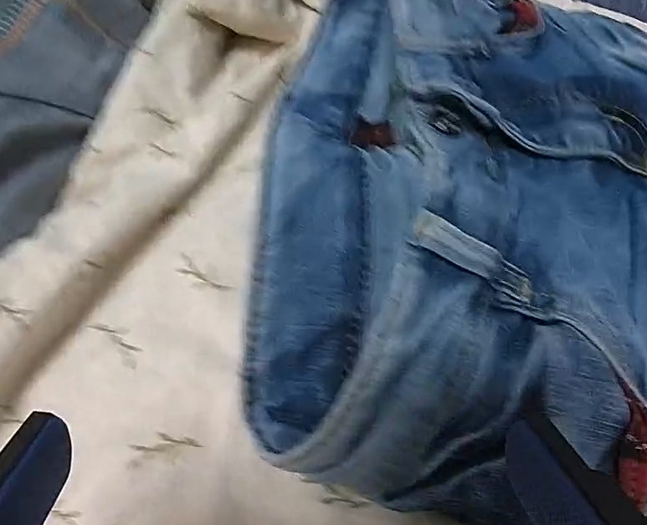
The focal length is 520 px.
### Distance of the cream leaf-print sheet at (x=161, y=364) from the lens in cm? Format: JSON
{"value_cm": 19.8}

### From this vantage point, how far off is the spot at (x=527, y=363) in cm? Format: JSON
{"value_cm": 16.2}

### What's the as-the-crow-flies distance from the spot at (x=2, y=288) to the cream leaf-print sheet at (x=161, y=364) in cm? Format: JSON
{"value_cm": 7.8}

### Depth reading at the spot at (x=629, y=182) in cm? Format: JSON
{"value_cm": 22.6}

